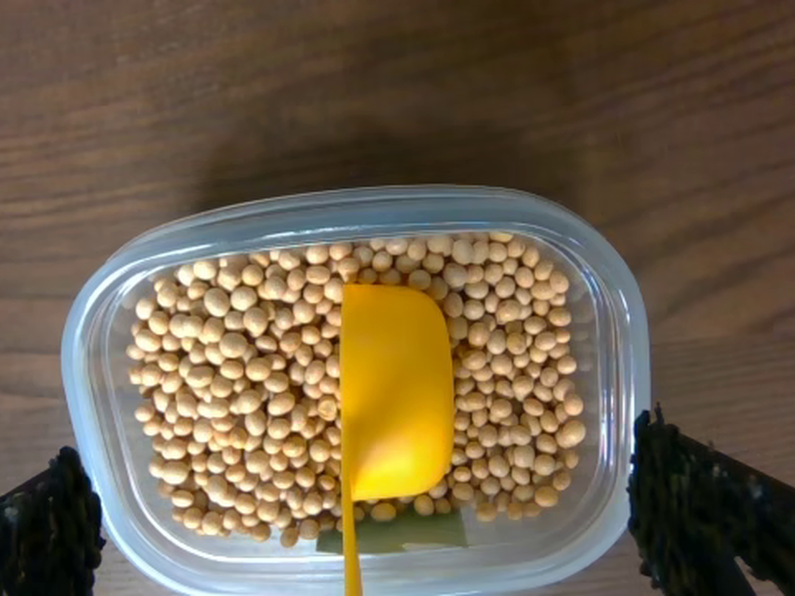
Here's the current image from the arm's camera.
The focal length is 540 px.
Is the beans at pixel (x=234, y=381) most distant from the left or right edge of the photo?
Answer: Right
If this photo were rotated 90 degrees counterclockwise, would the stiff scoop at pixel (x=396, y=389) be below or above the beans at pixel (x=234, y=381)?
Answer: Above
